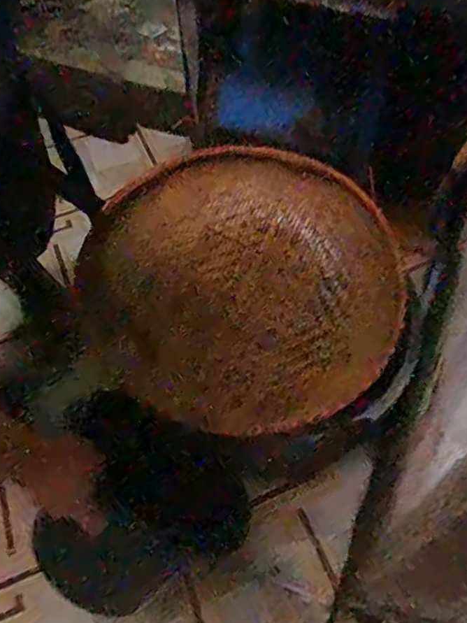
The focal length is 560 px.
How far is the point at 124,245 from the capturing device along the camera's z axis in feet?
3.574

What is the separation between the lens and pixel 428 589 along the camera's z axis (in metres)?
0.884

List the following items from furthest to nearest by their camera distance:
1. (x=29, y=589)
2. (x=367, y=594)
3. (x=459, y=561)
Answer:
1. (x=29, y=589)
2. (x=367, y=594)
3. (x=459, y=561)

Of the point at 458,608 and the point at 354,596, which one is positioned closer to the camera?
the point at 458,608

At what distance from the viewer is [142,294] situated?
42.87 inches

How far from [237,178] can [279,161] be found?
9.1 centimetres

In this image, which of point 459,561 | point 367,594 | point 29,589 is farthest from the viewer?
point 29,589

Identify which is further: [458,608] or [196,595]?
[196,595]

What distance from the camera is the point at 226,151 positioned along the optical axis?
111.5 cm

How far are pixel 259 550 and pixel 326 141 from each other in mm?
764

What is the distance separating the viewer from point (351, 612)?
945 millimetres

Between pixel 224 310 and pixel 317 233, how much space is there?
0.755ft

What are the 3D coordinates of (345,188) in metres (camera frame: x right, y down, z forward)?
(0.206, -0.228, 1.028)

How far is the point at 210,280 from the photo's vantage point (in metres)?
1.102

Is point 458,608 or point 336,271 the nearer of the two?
point 458,608

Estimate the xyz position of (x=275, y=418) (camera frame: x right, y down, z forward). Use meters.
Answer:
(0.076, 0.191, 1.016)

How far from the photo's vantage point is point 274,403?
102.0 centimetres

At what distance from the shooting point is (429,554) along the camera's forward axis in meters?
0.881

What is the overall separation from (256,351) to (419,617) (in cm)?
49.7

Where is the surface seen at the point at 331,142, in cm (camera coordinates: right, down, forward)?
(18.2, -31.5, 103.4)

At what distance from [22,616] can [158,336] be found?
21.68 inches

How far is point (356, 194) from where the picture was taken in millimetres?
1014

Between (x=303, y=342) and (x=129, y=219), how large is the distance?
1.367ft
